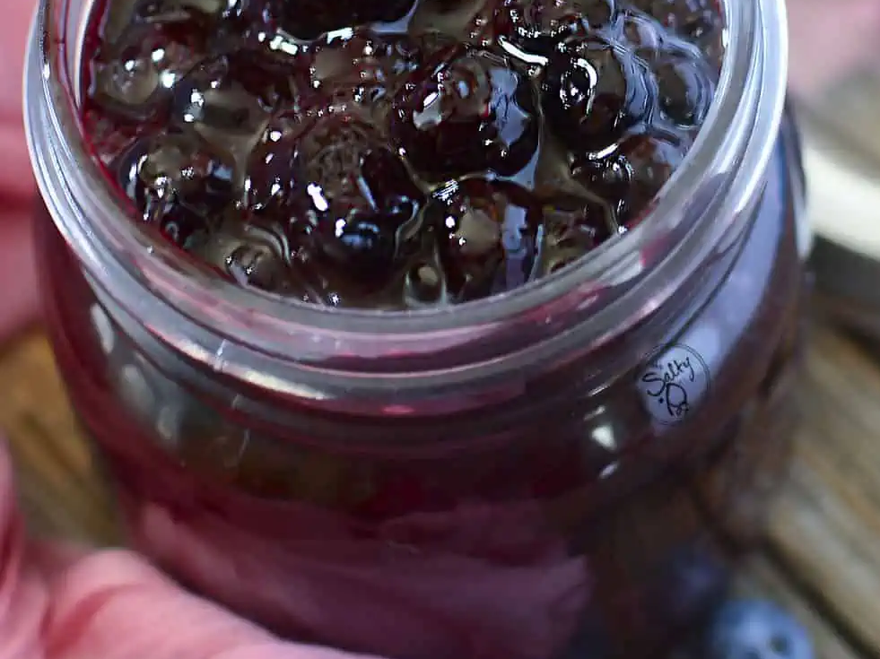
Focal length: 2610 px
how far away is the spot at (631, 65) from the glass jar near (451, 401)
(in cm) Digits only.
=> 3.7
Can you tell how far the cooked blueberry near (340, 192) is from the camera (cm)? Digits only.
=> 24.8
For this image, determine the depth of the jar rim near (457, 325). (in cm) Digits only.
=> 24.2
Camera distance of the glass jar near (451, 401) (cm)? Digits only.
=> 25.2
